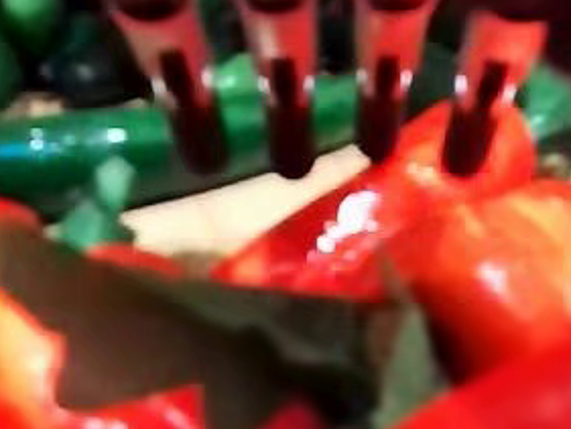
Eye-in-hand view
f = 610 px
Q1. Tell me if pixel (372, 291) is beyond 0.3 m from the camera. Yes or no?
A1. No

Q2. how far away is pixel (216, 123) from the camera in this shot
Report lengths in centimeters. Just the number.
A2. 13

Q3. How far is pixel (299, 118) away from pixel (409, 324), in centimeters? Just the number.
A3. 5

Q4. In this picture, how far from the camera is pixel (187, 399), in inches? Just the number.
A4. 4

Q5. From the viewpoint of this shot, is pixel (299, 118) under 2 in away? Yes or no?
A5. No

